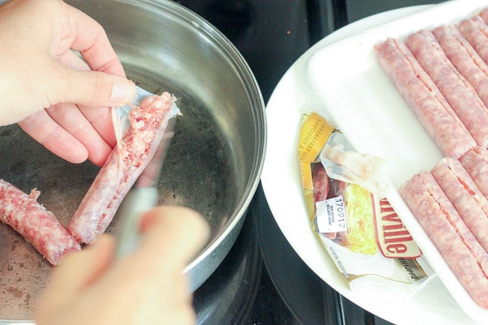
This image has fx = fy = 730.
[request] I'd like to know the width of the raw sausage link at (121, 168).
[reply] About 0.9 in.
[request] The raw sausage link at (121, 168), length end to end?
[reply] About 4.3 in.
